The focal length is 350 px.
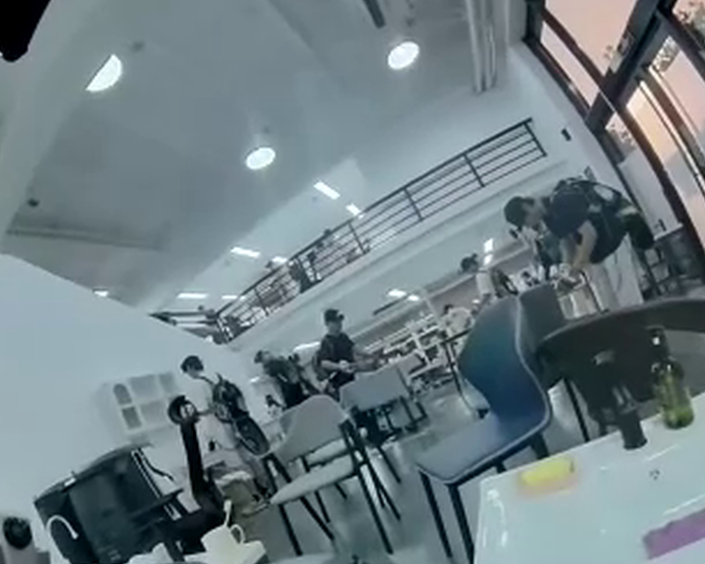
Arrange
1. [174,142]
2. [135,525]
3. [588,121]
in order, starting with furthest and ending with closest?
[174,142] > [588,121] > [135,525]

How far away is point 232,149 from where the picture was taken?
5608 millimetres

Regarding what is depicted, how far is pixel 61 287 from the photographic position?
3.400 meters

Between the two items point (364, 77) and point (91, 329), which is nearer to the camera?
point (91, 329)

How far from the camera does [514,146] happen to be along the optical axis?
18.919ft

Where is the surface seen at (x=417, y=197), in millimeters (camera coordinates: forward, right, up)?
(6198, 1104, 1491)

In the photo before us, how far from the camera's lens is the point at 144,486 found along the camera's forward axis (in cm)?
188.6

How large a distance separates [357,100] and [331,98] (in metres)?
0.442

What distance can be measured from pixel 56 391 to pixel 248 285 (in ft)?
13.505

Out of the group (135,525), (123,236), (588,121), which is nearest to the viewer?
(135,525)

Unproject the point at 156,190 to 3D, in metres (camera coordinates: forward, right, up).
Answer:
(5.407, -3.101, 1.585)

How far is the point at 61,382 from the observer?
8.743 ft

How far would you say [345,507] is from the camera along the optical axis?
2011 mm

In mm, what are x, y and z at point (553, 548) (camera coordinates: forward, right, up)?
(327, 272, -337)

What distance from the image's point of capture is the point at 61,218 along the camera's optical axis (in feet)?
15.227

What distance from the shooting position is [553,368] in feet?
2.900

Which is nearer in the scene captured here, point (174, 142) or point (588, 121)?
point (588, 121)

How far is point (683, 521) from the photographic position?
251 millimetres

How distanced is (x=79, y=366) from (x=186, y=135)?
3.586 meters

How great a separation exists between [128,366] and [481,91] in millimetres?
6864

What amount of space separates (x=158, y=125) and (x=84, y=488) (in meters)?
4.695

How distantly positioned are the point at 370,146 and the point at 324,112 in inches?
43.02

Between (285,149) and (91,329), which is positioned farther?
(285,149)
